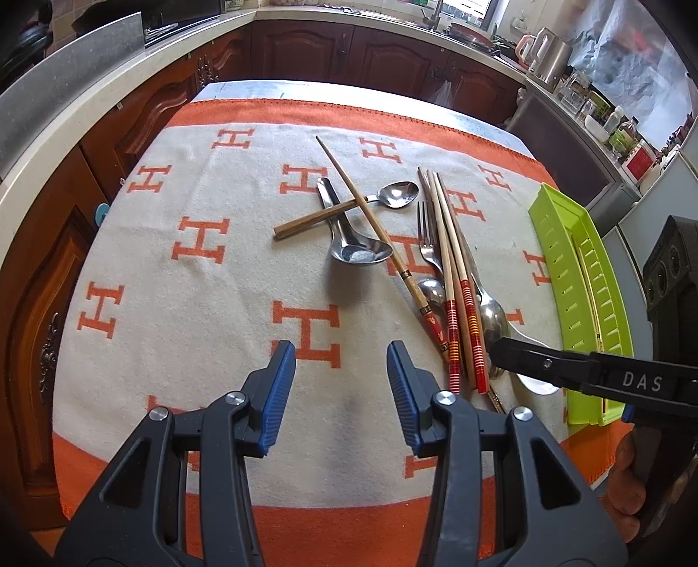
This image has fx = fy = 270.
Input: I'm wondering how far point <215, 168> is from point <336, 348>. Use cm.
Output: approx 21.4 cm
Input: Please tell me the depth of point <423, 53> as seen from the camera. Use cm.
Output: Approximately 70.3 cm.
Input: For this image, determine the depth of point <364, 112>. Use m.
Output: 0.342 m from the camera.
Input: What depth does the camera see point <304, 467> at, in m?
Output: Around 0.132 m.
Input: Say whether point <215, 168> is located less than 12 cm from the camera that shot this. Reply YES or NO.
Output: NO
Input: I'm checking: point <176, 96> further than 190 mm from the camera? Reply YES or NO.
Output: YES
